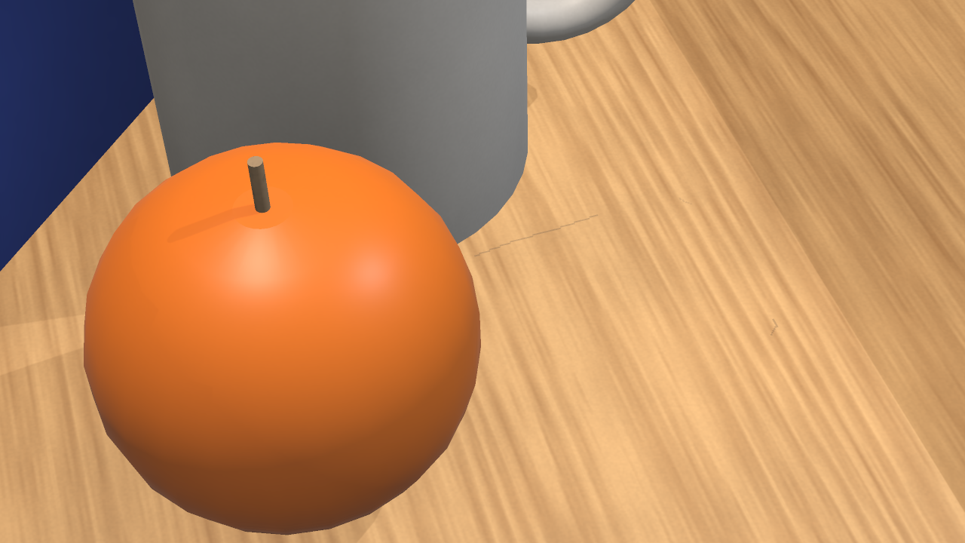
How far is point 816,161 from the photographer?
1.226 ft

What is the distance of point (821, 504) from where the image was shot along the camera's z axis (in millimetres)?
311

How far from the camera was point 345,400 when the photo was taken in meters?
0.270

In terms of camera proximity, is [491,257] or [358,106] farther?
[491,257]

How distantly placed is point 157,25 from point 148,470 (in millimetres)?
90

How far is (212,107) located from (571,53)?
0.342 feet

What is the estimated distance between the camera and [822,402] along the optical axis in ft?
1.075

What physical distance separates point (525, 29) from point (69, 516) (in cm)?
13.3

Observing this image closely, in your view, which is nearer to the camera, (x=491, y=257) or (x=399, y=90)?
(x=399, y=90)

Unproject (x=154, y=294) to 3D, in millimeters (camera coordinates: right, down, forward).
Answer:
(-52, 4, 272)

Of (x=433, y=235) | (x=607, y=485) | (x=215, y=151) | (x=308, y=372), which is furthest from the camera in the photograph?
(x=215, y=151)

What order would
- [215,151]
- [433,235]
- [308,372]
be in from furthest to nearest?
[215,151]
[433,235]
[308,372]

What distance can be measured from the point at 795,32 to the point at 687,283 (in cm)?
8.6

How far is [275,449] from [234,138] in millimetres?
83

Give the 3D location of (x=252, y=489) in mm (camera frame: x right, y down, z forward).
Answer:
(-37, 35, 276)

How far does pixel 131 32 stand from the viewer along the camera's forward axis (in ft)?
1.237

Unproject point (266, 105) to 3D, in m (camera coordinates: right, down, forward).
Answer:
(-0.041, -0.031, 0.322)

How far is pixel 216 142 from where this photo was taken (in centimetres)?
33.6

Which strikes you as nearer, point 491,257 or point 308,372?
point 308,372

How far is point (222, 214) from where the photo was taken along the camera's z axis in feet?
0.908

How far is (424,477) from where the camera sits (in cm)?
31.8

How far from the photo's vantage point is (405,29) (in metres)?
0.312

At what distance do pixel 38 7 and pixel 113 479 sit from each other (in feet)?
0.317
